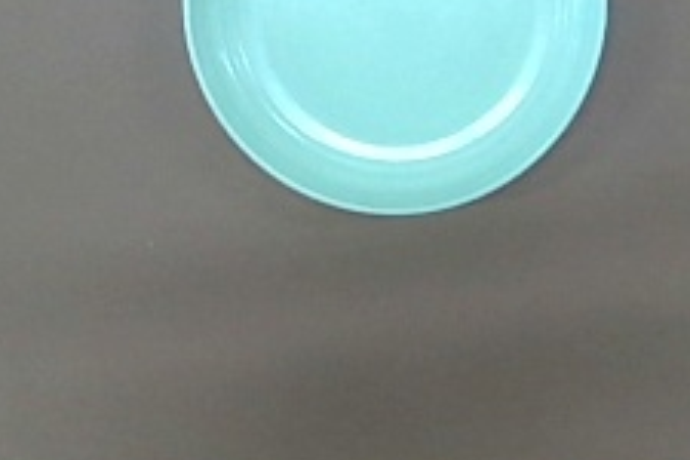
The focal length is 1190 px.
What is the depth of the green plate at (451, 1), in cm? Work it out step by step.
Physical size ≈ 19.6 cm
Endpoints: (185, 1), (605, 1)
Size in pixels = 605 - 185 = 420 px
Distance from the camera = focal length * physical size / size in pixels = 1190 * 19.6 / 420 = 55.5 cm
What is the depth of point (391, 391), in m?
0.60
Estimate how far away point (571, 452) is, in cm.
60.5
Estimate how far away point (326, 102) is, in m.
0.57
